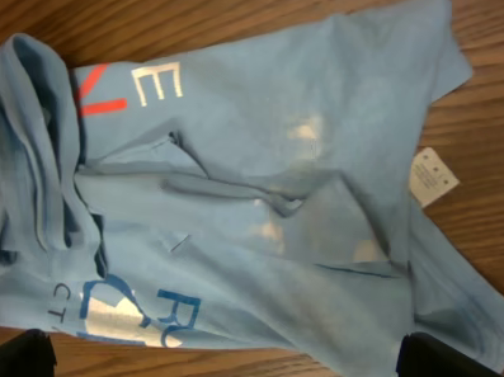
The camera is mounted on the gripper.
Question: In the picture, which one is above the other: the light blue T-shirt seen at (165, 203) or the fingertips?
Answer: the light blue T-shirt seen at (165, 203)

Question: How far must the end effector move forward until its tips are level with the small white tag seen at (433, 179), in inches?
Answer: 5.6 inches

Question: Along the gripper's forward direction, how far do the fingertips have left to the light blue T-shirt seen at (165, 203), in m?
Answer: 0.153 metres

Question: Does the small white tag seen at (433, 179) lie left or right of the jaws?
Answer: right

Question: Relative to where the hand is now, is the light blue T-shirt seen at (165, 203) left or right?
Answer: left

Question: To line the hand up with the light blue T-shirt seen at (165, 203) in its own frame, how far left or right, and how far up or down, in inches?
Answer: left 1.4 inches and down 1.3 inches

